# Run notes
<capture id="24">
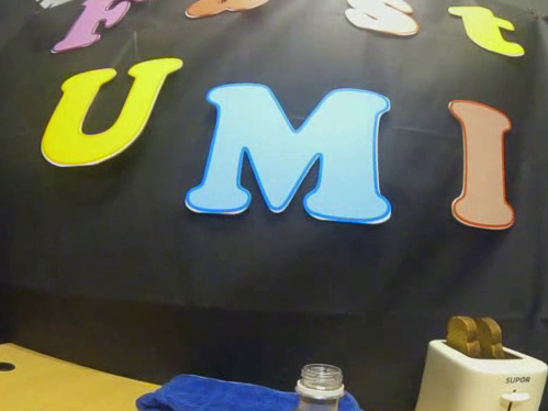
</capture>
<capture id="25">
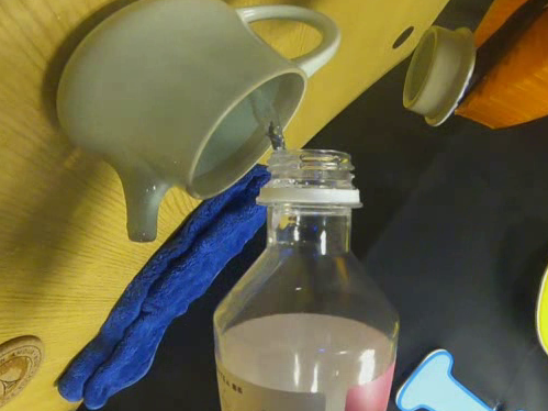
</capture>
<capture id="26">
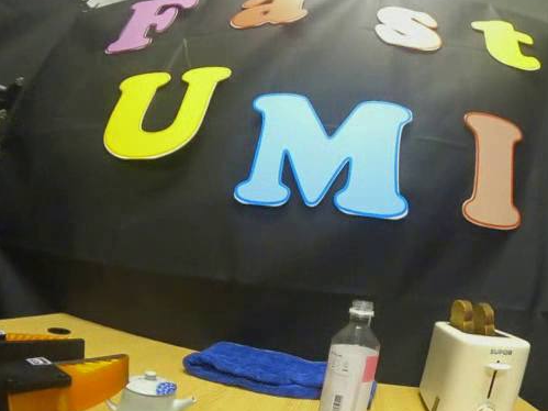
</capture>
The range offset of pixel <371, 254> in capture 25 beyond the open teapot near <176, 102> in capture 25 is 35.3 centimeters.
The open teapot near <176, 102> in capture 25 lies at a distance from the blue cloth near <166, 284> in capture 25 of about 26.6 centimeters.
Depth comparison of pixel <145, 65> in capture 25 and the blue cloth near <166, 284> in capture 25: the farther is the blue cloth near <166, 284> in capture 25.
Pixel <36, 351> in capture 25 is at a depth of 20.9 centimeters.
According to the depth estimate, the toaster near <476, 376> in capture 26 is 34.9 centimeters from the camera.
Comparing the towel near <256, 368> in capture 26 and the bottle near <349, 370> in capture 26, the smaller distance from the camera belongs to the bottle.
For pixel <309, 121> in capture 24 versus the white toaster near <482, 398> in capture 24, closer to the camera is the white toaster near <482, 398> in capture 24.
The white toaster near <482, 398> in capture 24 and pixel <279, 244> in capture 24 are 40.4 centimeters apart.
